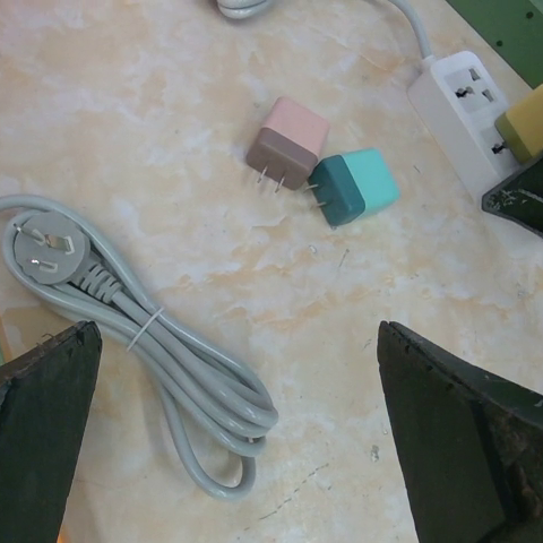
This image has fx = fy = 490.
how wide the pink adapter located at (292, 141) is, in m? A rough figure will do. 0.04m.
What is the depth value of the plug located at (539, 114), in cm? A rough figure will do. 32cm.
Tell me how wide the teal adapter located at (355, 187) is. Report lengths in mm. 52mm.
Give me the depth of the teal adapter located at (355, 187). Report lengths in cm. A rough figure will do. 31cm.
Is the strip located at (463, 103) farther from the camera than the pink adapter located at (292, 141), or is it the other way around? The strip.
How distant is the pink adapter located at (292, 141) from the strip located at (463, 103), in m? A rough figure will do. 0.15m.
